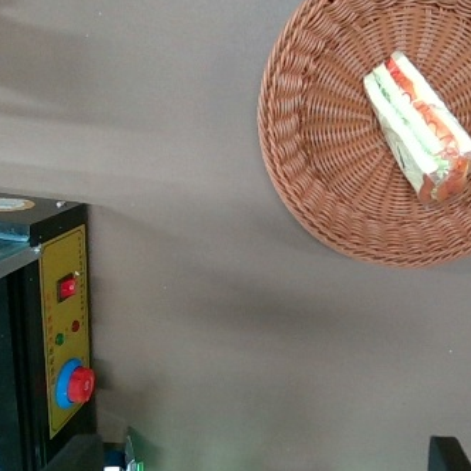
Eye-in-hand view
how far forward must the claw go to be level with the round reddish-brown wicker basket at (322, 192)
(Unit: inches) Approximately 17.4in.
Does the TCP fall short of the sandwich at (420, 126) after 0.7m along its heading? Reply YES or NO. NO.
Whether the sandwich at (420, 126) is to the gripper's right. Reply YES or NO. YES.
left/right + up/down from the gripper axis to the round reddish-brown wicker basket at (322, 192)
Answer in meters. Move the gripper 0.026m right and 0.062m up.
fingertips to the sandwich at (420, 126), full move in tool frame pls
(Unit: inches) You'd move 4.3in right, 4.8in up and 13.3in forward.
